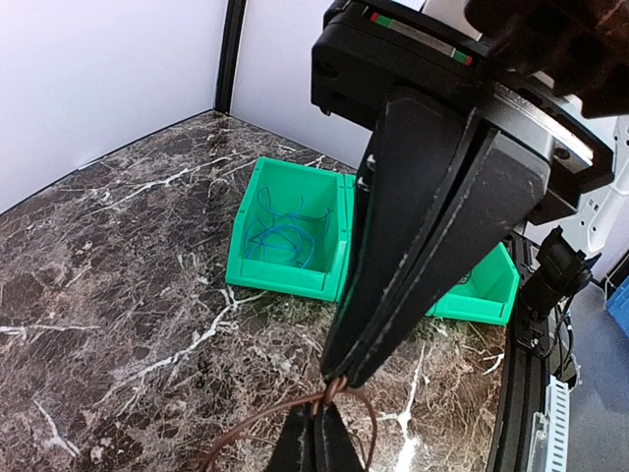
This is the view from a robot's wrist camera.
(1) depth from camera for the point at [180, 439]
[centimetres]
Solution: About 24.2cm.
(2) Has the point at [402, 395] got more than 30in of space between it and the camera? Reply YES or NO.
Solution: NO.
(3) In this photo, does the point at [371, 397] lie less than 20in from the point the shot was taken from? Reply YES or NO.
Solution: YES.
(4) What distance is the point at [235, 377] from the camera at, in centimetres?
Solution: About 30.0cm.
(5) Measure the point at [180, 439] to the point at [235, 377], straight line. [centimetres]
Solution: About 8.2cm.
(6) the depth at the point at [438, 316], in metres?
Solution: About 0.374m.
